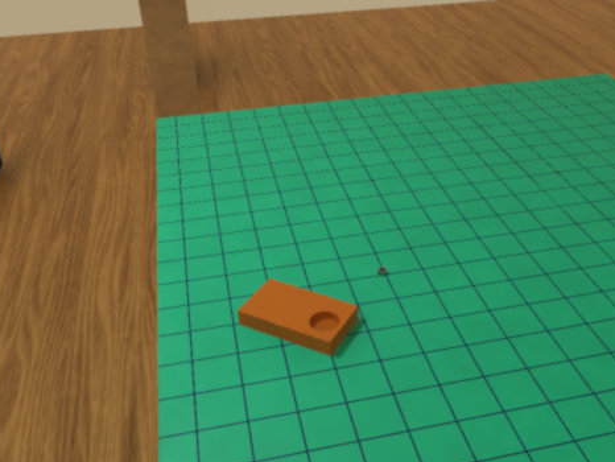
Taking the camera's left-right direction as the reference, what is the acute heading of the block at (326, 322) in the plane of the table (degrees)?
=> 30
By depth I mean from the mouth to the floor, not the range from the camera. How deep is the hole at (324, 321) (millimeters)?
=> 11
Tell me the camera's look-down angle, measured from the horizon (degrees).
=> 33
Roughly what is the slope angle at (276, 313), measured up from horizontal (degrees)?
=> 0
